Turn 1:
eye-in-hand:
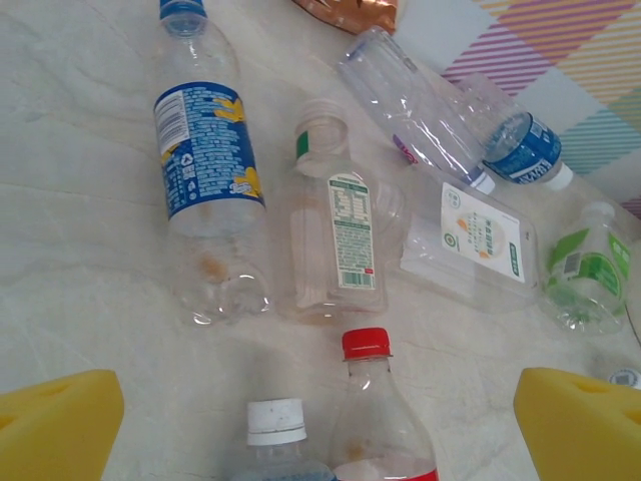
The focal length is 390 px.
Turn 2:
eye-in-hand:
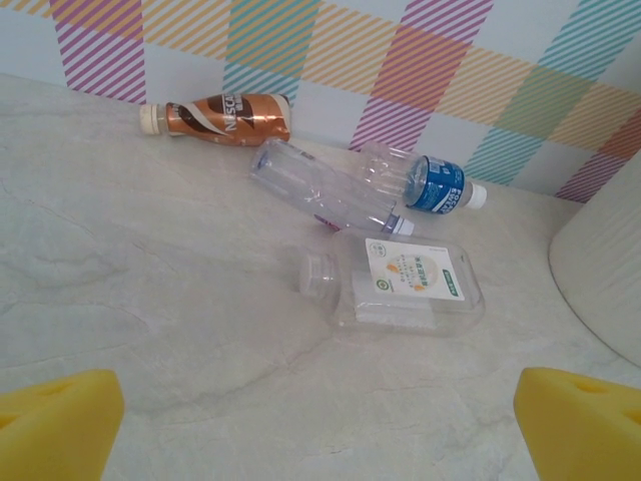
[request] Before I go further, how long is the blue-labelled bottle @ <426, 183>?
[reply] About 0.156 m.
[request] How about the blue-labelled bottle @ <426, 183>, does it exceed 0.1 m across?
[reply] No.
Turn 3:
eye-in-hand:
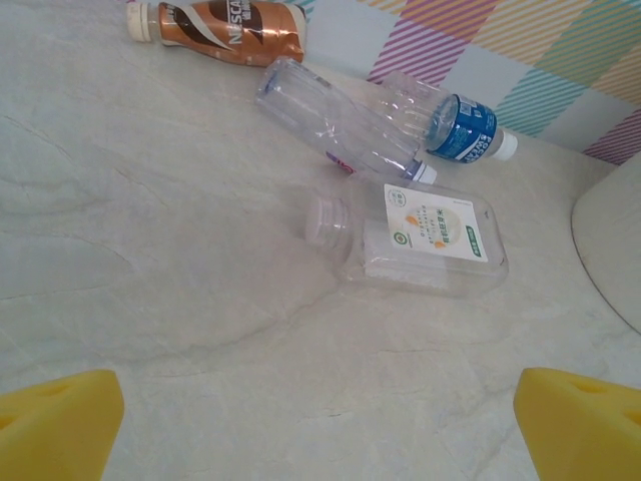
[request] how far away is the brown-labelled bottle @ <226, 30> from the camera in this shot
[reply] About 0.360 m.
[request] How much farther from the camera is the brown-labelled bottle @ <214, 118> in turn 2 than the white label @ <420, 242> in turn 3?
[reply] 0.126 m.
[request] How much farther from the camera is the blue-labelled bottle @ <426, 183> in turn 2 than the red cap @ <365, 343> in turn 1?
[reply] 0.203 m.
